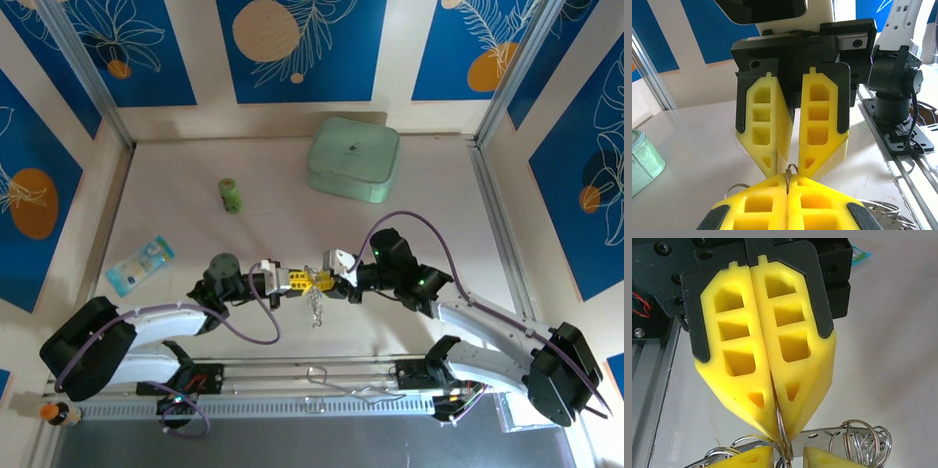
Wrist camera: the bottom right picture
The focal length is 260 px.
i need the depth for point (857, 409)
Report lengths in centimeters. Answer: 29.8 cm
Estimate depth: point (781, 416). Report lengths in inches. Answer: 3.3 in
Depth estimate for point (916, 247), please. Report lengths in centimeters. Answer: 58.0 cm
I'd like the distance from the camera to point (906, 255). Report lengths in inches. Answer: 21.8 in
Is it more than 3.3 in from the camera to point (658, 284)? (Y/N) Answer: Y
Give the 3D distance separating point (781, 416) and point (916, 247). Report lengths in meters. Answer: 0.631 m
